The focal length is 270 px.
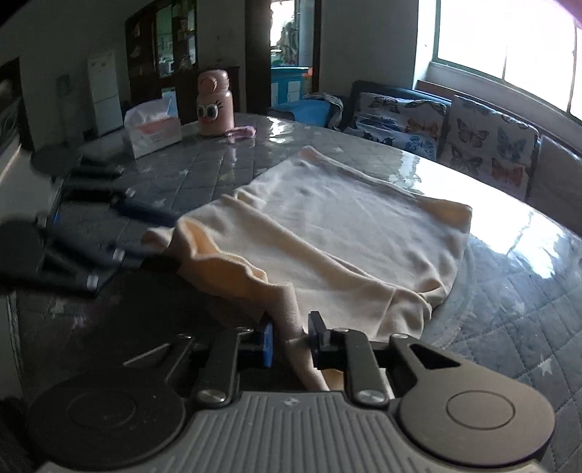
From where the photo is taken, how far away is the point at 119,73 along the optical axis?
3042 mm

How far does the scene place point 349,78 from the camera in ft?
5.634

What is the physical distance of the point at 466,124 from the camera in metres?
1.233

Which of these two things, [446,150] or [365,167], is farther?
[446,150]

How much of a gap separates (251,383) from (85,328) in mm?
157

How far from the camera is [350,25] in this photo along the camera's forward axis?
144.7 cm

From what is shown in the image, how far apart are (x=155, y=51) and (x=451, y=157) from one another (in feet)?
14.470

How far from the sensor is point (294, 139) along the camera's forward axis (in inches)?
20.55

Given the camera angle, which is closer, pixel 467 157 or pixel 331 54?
pixel 467 157

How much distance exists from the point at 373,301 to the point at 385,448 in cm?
17.1

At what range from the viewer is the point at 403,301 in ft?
0.642

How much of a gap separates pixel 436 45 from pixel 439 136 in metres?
1.236

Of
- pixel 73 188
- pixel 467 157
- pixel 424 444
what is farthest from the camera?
pixel 467 157

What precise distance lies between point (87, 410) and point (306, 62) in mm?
4533

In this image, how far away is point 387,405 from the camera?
0.163 feet

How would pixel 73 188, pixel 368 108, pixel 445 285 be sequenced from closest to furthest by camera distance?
pixel 73 188, pixel 445 285, pixel 368 108

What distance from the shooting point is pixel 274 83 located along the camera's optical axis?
2.757 meters

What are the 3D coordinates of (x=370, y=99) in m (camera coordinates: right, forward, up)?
(0.528, 1.542, 1.029)

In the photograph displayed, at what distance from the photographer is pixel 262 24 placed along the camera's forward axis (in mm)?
1896

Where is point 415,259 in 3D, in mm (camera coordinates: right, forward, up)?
(126, 255, -7)

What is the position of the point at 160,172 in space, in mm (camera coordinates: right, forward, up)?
(-223, 406, 136)

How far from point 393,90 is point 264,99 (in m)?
1.470
